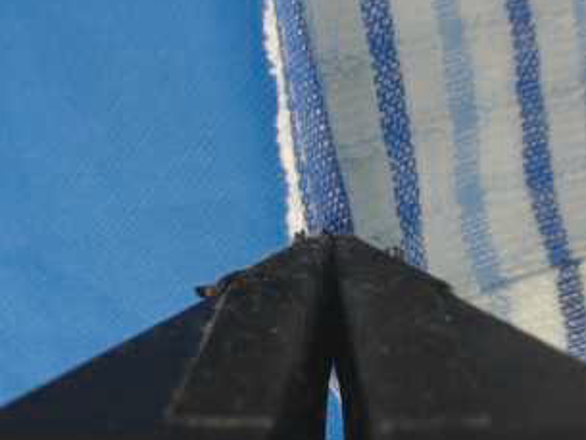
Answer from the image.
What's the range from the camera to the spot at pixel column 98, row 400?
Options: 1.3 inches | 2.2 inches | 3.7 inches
3.7 inches
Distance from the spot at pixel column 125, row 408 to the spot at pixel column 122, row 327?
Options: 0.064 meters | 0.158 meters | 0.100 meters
0.158 meters
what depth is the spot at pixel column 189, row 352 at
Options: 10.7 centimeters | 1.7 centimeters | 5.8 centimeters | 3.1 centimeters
10.7 centimeters
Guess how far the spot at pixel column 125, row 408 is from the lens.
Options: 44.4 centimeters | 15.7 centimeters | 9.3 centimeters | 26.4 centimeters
9.3 centimeters
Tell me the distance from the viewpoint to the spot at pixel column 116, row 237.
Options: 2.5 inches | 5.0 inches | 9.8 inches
9.8 inches
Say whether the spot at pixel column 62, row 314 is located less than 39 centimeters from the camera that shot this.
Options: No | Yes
Yes
